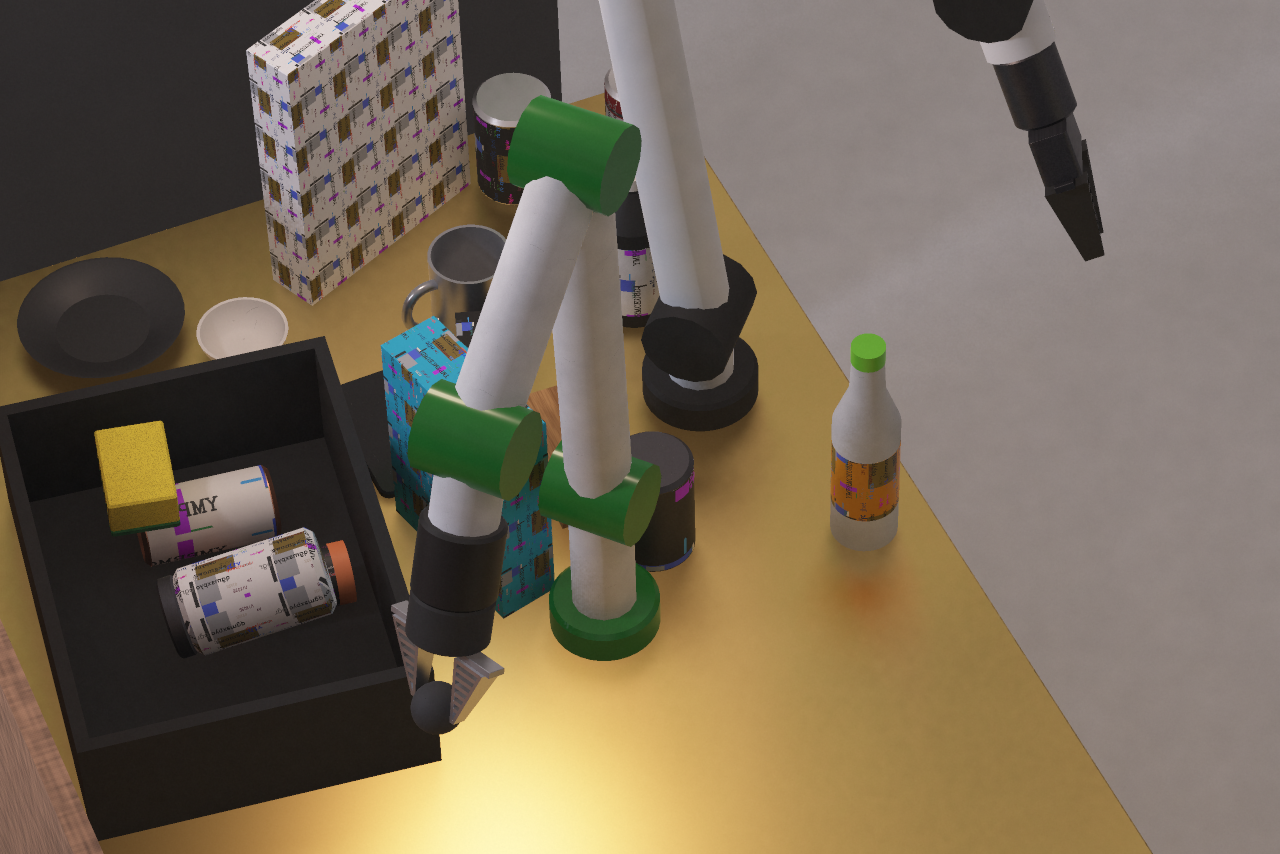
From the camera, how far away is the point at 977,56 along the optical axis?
5505mm

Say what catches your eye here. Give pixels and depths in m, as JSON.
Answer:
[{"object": "plate", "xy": [100, 317], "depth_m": 4.074}, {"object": "ball", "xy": [433, 708], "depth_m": 3.470}]

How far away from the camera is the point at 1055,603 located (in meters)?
4.899

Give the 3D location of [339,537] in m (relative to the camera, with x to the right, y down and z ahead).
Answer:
(-0.266, 0.098, 3.886)

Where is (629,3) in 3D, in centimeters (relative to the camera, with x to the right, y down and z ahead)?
(-0.9, -35.1, 363.3)

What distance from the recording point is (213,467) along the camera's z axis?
3946 mm

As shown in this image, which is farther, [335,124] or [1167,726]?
[1167,726]

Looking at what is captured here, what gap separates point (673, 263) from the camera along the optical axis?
12.606 ft

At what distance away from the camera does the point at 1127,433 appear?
5.069 metres

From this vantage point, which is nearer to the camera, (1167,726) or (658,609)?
(658,609)

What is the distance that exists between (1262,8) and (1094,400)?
2.359 feet

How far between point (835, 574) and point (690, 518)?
138 mm

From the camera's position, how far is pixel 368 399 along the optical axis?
3991 millimetres

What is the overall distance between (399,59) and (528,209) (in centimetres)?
66.5

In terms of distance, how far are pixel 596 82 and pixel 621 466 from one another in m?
1.907

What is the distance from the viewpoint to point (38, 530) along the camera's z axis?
389.9 cm

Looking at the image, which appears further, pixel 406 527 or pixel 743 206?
pixel 743 206

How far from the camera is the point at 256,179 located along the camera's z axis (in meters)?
4.561
